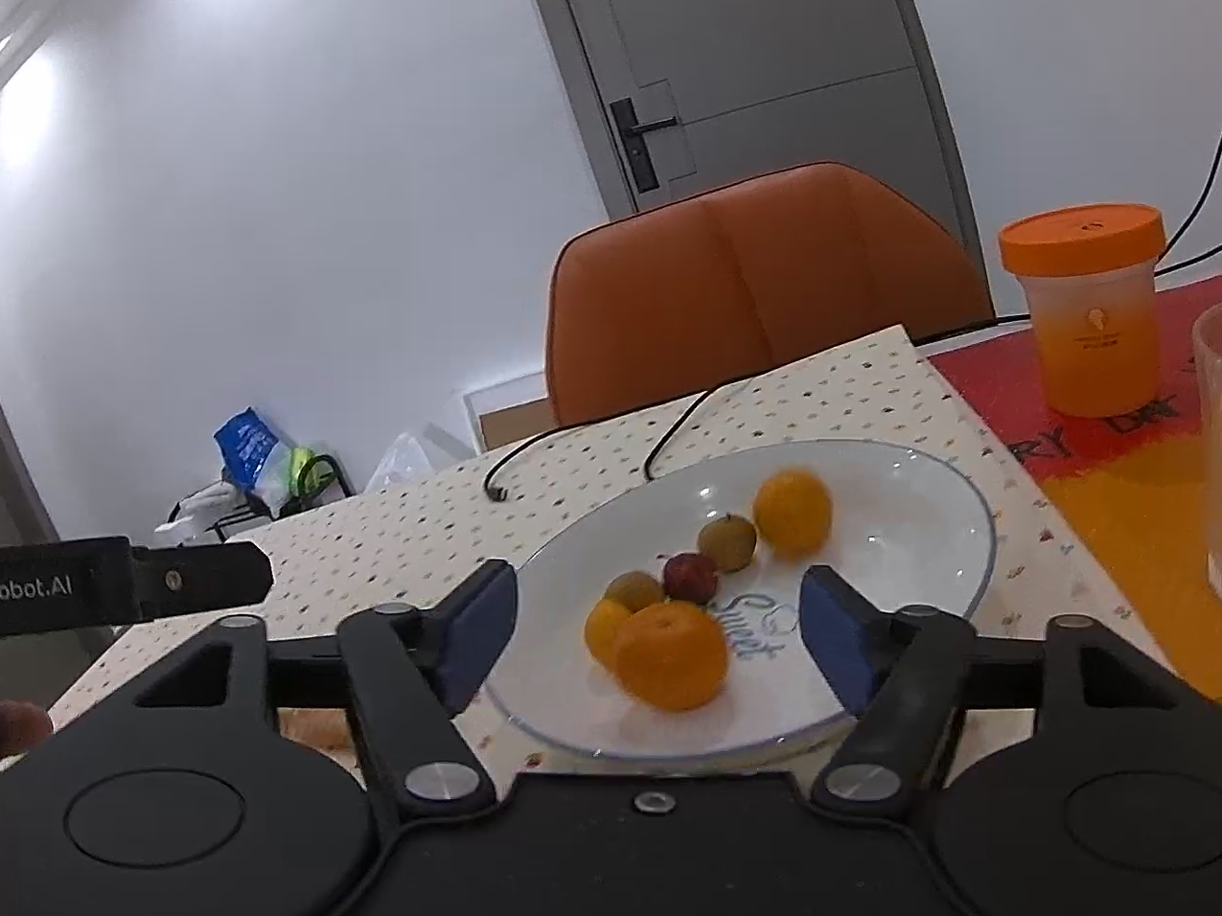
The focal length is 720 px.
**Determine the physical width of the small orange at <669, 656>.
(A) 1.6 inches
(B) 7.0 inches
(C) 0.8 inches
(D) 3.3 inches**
(A) 1.6 inches

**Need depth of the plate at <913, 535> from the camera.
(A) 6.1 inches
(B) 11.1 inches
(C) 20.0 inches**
(B) 11.1 inches

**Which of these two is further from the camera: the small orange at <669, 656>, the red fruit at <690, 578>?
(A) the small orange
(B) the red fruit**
(B) the red fruit

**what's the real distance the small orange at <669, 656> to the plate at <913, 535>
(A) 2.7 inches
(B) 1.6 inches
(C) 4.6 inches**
(C) 4.6 inches

